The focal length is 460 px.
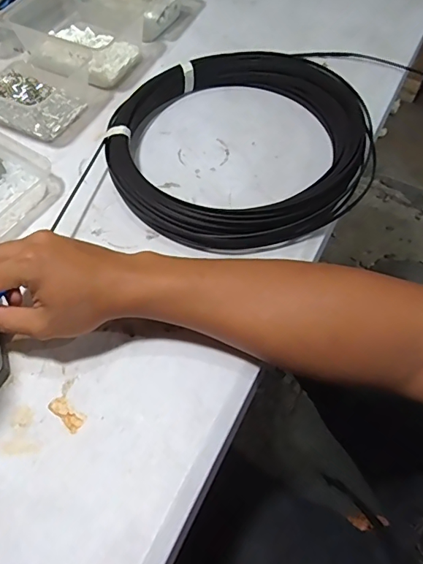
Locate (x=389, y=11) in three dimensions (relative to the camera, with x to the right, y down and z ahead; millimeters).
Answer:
(270, -413, 675)

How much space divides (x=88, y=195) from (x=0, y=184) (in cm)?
10.3

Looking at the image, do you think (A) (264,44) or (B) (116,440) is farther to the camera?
(A) (264,44)

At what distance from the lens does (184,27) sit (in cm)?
65.2

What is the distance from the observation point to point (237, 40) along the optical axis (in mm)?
636

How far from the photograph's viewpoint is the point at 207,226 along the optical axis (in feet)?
1.449

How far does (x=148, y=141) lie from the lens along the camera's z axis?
1.751 feet

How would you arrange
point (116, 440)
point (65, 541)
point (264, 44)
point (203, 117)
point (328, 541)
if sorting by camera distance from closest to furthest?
point (65, 541) → point (116, 440) → point (328, 541) → point (203, 117) → point (264, 44)

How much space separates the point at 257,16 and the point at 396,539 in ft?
2.179

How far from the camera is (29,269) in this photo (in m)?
0.343

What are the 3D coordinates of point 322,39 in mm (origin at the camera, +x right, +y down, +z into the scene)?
(165, -361, 657)

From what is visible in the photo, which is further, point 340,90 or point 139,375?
point 340,90

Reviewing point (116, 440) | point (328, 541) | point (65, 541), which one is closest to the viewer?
point (65, 541)

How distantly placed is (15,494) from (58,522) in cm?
4.0

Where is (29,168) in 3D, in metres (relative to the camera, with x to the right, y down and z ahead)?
(-0.212, -0.132, 0.508)

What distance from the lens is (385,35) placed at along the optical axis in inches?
25.00

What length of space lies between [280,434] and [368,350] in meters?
0.773

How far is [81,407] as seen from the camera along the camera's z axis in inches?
15.26

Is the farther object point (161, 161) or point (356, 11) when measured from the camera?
point (356, 11)

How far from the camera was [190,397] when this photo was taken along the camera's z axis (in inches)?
15.35

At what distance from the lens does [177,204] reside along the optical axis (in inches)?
17.19

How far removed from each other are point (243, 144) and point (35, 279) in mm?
300

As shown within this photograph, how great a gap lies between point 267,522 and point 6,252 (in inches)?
14.54
